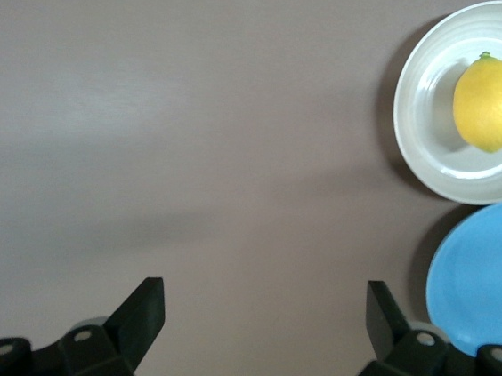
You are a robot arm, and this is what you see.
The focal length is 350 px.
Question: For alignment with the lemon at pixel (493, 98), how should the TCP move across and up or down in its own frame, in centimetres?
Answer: Right 18.8 centimetres, up 10.9 centimetres.

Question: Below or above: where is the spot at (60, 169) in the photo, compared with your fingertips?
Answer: Above.

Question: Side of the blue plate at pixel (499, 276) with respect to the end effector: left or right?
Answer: Right.

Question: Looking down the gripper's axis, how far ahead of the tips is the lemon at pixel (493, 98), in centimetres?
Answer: 14.2 centimetres.

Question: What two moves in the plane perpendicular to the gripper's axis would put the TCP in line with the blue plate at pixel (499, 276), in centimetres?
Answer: Right 25.4 centimetres, down 8.3 centimetres.

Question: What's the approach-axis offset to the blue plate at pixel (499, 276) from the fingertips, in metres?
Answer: 0.223 metres.

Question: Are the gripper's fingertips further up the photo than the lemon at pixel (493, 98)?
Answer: No.

